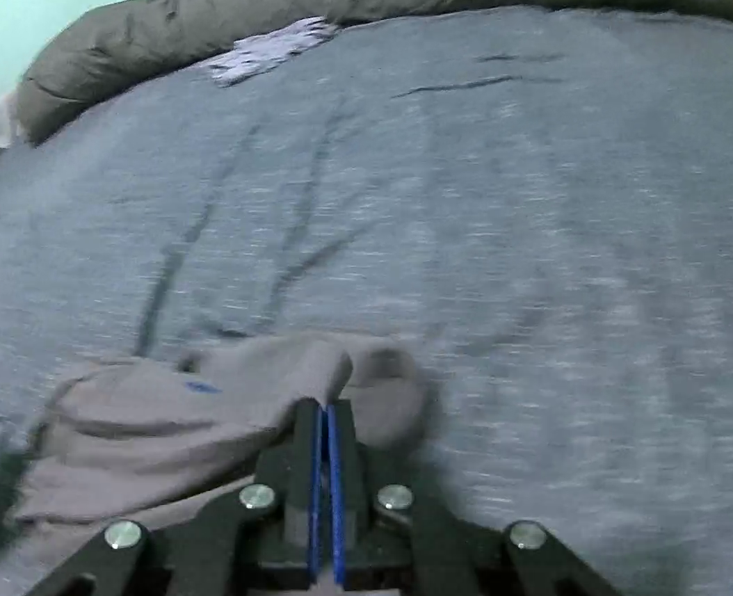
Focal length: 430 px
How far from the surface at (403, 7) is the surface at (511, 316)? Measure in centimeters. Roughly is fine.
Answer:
The distance from the surface at (511, 316) to the surface at (403, 7) is 68 cm.
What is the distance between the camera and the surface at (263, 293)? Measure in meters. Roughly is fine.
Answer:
In this image, the depth of the surface at (263, 293) is roughly 0.29 m.
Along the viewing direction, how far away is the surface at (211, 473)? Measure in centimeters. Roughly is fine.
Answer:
From the lens, the surface at (211, 473) is about 15 cm away.
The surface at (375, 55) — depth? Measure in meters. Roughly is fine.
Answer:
The surface at (375, 55) appears at a camera distance of 0.57 m.
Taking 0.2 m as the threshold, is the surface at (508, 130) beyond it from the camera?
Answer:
Yes
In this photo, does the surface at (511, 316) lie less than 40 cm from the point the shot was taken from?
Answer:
Yes
